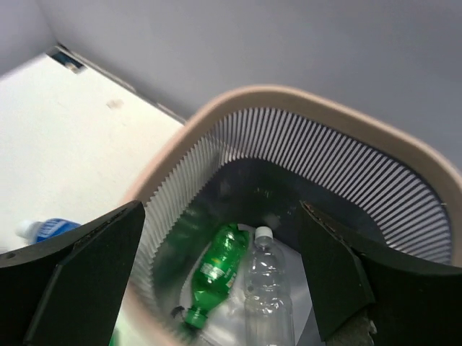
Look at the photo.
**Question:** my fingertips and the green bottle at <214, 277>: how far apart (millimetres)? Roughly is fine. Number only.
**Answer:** 293

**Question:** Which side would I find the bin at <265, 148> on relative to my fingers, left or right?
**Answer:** right

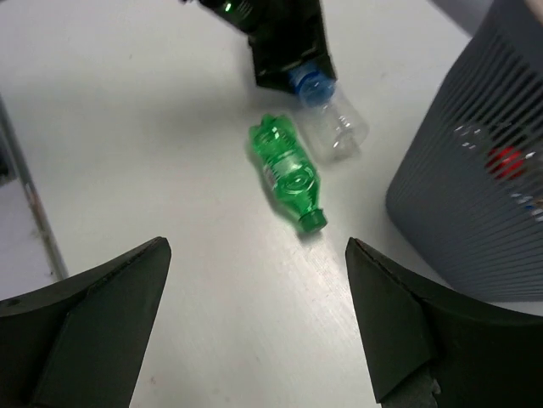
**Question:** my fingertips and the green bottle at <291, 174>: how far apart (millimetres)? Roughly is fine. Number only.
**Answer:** 254

